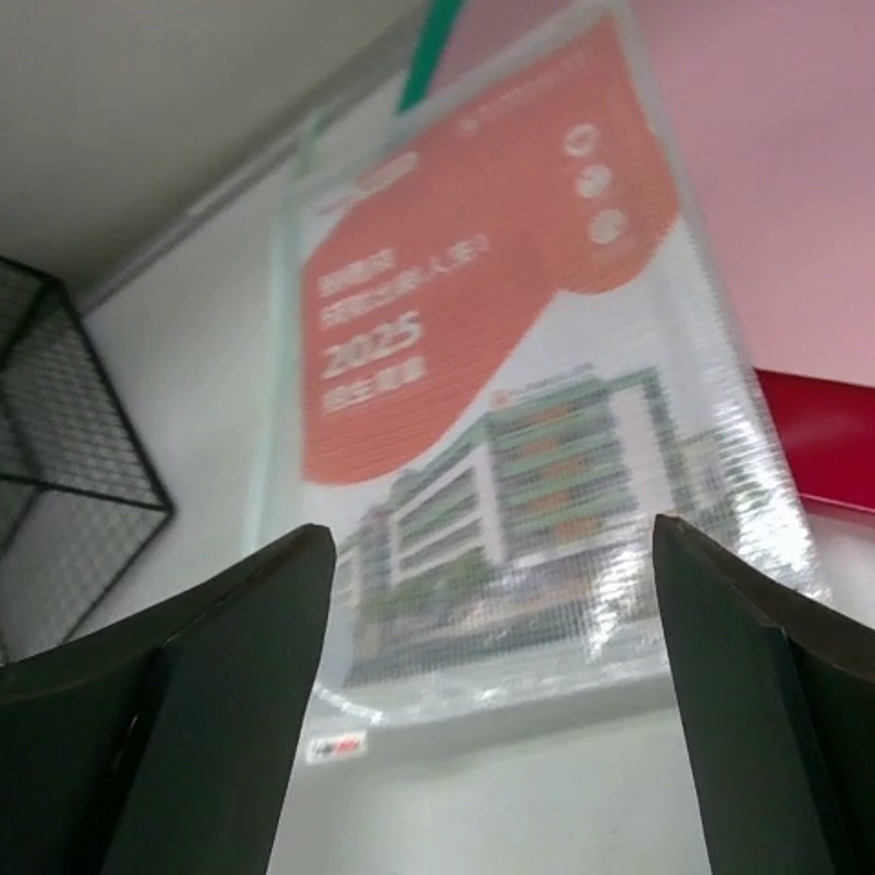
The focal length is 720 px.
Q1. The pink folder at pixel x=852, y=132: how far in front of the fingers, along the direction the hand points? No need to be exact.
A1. About 186 mm

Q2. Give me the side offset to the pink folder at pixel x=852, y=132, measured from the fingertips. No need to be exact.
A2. 135 mm right

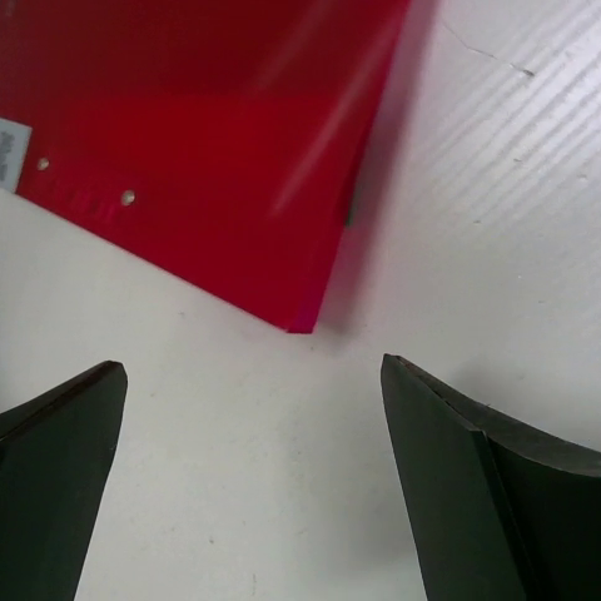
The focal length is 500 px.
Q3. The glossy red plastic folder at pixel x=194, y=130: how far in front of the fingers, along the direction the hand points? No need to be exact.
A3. About 121 mm

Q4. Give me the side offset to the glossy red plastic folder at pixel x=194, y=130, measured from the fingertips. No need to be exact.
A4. 28 mm left

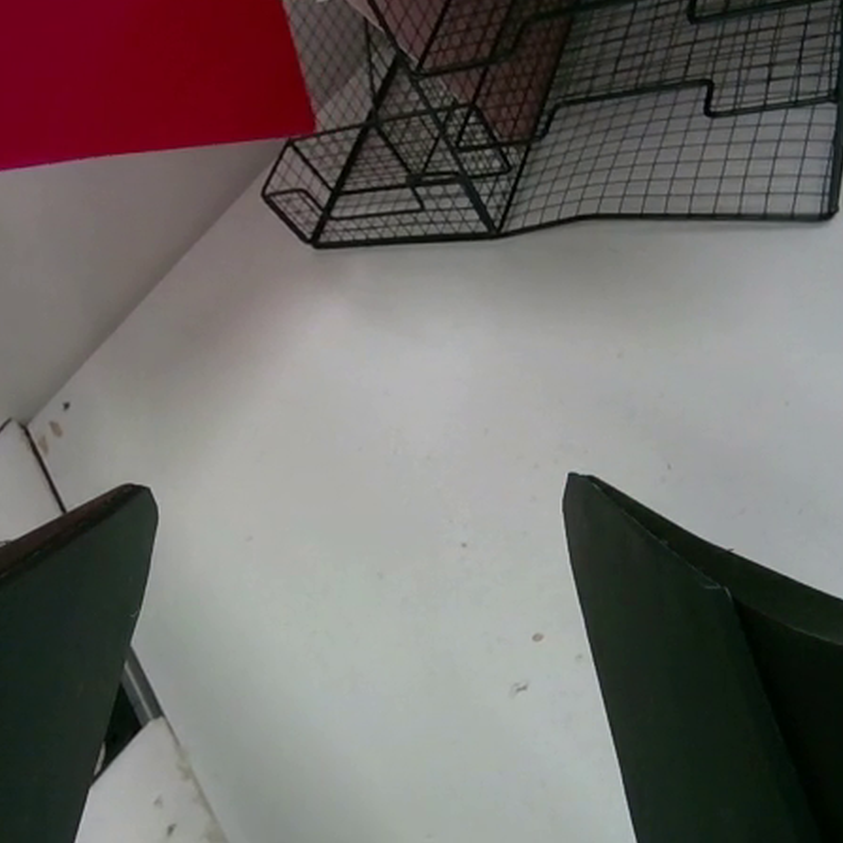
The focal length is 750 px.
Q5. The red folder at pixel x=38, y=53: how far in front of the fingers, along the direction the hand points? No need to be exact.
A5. About 274 mm

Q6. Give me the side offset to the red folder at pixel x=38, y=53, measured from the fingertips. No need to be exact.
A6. 159 mm left

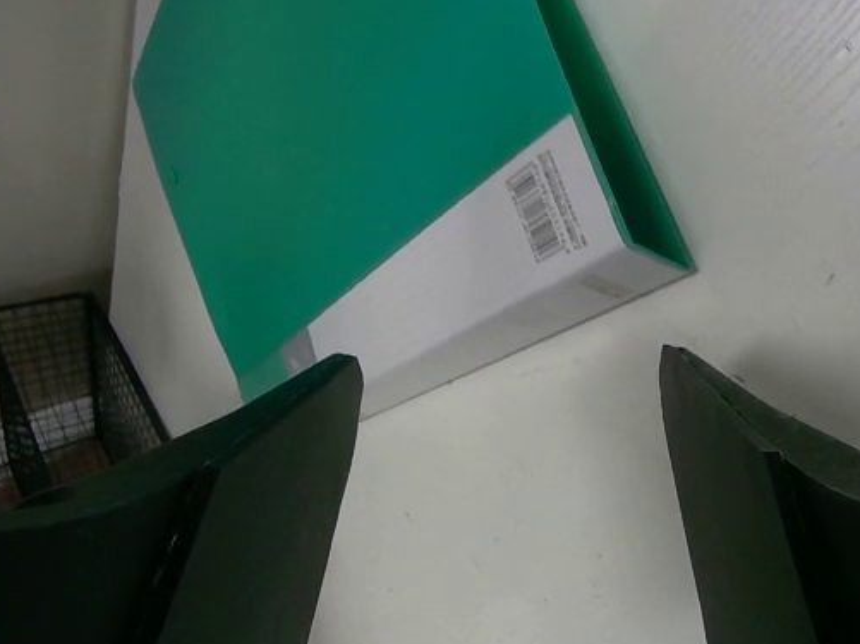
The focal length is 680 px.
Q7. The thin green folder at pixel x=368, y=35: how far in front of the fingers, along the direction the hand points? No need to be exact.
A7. About 131 mm

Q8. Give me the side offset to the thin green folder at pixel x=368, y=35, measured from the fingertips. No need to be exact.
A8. 51 mm left

